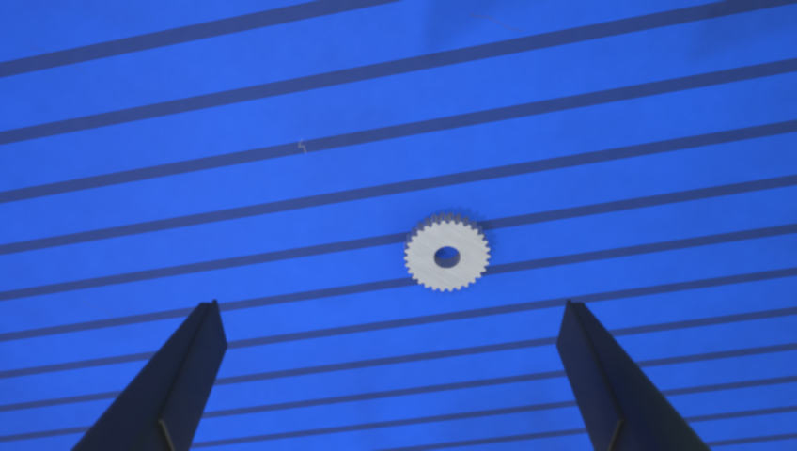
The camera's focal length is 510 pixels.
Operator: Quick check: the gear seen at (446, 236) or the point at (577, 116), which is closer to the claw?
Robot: the gear seen at (446, 236)
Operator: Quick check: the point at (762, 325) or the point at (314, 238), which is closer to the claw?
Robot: the point at (314, 238)
